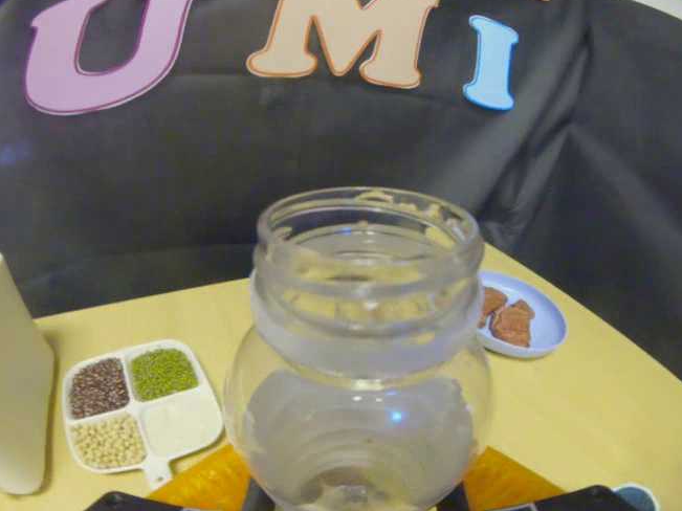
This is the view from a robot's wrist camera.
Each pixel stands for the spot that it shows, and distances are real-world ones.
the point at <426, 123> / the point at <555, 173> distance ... 55.1 centimetres.
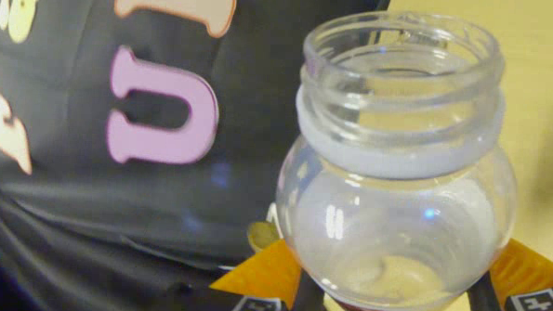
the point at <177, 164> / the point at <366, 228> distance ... 75.5 centimetres.
